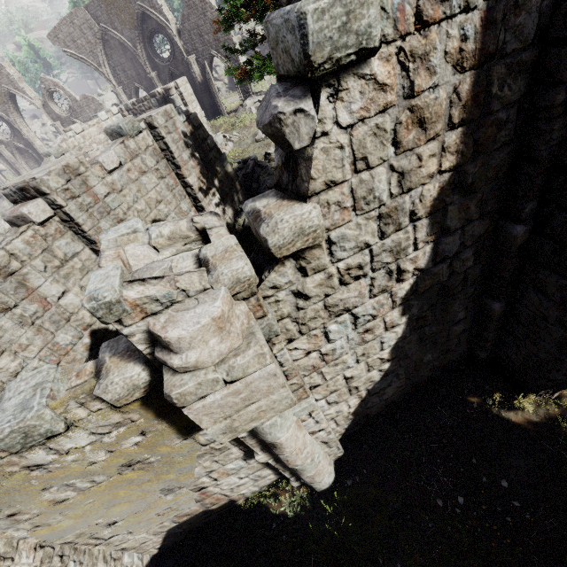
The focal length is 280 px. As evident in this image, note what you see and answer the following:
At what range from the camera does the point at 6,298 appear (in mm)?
5402

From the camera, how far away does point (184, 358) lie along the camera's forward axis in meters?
2.50

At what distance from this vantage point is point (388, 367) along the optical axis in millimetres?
5477

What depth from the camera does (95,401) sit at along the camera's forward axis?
10.9 ft

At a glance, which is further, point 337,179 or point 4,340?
point 4,340

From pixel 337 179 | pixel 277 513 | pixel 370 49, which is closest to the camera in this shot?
pixel 370 49

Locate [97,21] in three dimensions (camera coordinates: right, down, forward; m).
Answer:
(-14.20, -19.94, 21.59)

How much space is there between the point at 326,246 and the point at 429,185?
142 centimetres

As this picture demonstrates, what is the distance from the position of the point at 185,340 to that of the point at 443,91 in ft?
11.1

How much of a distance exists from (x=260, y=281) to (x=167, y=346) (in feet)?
3.98

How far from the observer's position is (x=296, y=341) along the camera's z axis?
13.2 feet

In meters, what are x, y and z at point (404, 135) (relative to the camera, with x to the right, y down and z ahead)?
(1.22, -1.49, 2.86)

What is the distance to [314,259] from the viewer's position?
3303mm

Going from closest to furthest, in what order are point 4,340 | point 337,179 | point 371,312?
point 337,179
point 371,312
point 4,340

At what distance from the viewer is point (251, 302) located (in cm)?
293

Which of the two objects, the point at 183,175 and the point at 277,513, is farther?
the point at 183,175

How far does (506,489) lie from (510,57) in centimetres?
672

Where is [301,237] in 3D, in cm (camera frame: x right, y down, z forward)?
(19, -47, 294)

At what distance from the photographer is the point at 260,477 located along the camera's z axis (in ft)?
20.2

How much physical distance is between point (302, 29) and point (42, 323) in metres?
7.00

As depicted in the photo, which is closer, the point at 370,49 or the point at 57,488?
the point at 370,49

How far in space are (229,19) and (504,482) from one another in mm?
13108

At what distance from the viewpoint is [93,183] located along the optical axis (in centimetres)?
668
